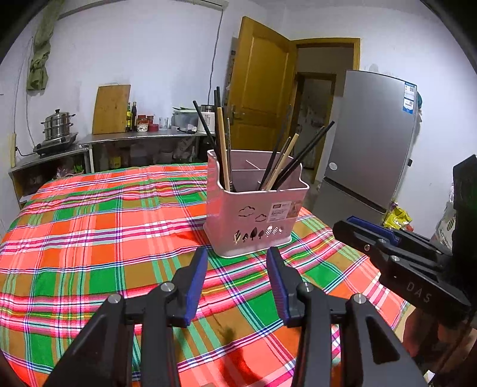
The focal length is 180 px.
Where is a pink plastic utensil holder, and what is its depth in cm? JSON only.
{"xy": [249, 221], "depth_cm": 25.4}
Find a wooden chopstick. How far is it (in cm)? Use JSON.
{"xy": [219, 109], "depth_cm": 18.3}
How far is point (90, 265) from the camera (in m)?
0.20
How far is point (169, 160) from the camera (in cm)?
155.7
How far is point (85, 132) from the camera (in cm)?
108.6
